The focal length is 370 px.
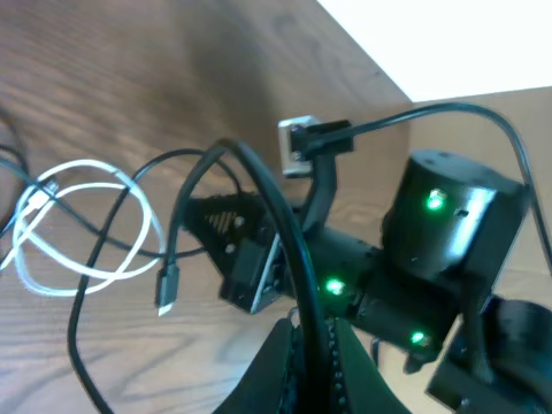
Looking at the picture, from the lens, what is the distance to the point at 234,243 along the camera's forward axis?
27.1 cm

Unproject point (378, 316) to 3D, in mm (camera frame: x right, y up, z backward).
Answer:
(63, -67, -222)

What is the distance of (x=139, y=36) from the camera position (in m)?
0.390

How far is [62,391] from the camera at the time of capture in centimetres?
35.7

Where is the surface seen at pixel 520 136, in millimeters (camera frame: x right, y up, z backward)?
(556, 161, -795)

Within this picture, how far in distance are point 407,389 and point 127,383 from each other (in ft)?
2.350

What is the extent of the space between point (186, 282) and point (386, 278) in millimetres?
290

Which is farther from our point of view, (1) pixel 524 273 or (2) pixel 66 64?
(1) pixel 524 273

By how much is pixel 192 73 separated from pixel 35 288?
0.270 meters

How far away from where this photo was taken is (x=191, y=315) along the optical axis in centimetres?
46.2

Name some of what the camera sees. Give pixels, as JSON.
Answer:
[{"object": "plug", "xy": [167, 294]}, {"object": "black cable", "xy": [261, 177]}]

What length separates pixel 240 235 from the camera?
0.874ft

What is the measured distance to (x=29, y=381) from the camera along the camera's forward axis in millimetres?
337

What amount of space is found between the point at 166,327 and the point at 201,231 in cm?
20.4

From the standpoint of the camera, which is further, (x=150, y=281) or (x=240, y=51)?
(x=240, y=51)

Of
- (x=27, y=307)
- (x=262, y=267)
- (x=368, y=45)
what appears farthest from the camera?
(x=368, y=45)

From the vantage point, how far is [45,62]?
33.0 centimetres

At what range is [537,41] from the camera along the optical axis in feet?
2.142
